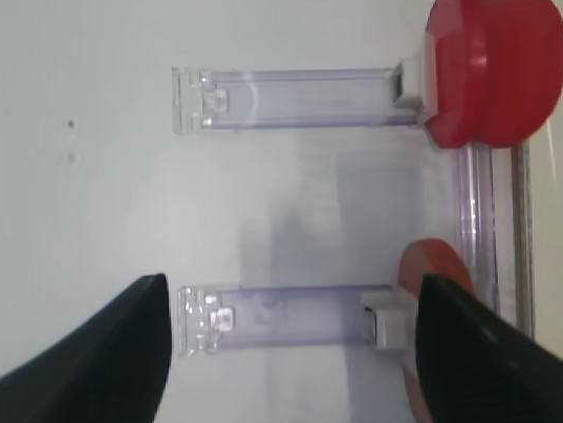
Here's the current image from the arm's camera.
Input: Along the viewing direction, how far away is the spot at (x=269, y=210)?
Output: 30.8 centimetres
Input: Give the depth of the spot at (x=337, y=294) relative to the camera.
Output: 30.9 centimetres
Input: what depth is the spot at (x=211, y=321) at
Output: 30.8 centimetres
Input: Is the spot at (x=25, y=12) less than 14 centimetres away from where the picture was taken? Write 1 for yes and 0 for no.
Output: 0
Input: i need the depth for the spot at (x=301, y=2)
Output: 30.7 centimetres
